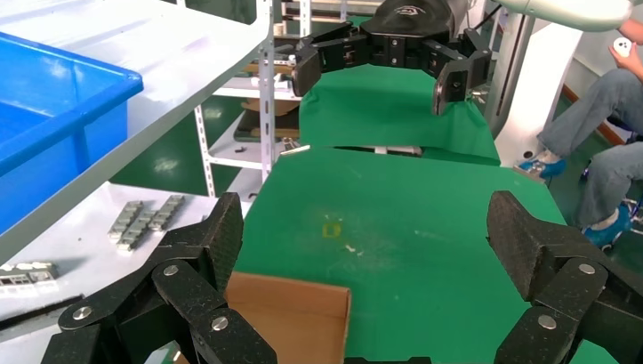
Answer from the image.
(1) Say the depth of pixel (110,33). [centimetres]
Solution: It's roughly 60.8 cm from the lens.
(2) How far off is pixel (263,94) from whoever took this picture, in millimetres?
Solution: Depth: 785 mm.
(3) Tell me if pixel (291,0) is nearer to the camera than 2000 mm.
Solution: no
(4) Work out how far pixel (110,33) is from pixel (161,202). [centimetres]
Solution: Best guess: 44.0 cm.
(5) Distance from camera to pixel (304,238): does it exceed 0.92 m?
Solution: no
